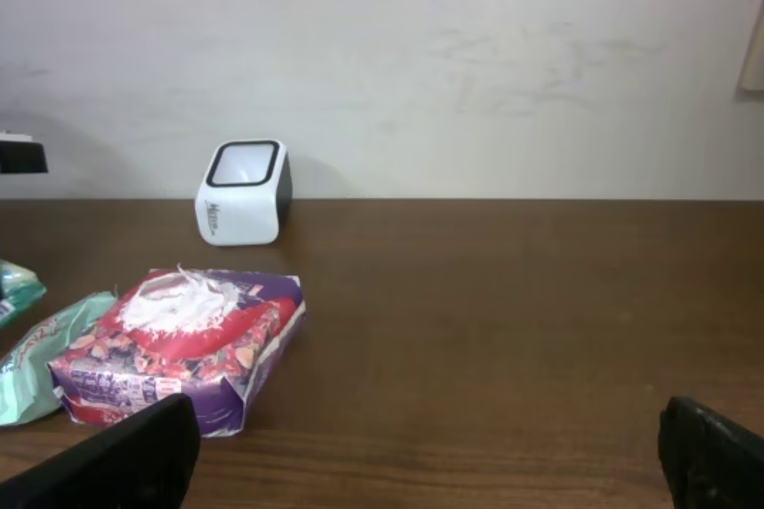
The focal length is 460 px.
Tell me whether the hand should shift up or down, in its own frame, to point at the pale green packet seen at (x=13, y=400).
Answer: Down
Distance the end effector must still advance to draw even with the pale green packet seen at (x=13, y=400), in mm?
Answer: Approximately 146 millimeters
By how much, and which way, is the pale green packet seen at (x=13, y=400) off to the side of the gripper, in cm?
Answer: Left 25.6 centimeters
